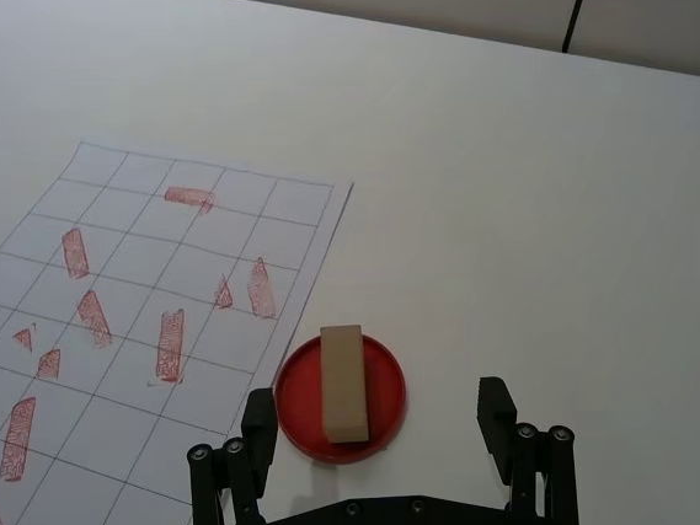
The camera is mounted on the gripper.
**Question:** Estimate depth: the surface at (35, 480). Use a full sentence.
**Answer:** The surface at (35, 480) has a depth from the camera of 23.5 cm.

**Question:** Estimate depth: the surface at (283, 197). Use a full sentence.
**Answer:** The surface at (283, 197) has a depth from the camera of 31.4 cm.

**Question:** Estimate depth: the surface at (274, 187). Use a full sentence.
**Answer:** The surface at (274, 187) has a depth from the camera of 31.9 cm.

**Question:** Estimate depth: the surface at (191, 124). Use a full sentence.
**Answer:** The surface at (191, 124) has a depth from the camera of 35.6 cm.

